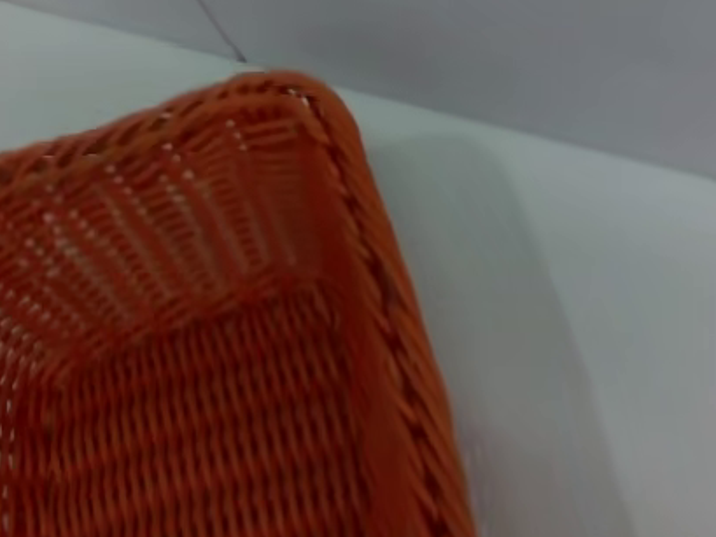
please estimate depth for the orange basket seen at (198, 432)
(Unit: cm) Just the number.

38.2

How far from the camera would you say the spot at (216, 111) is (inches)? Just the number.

13.5

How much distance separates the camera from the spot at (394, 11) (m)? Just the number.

0.370

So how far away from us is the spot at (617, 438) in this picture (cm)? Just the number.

34.2

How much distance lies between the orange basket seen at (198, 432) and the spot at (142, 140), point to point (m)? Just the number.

0.108

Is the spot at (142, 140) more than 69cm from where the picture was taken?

No

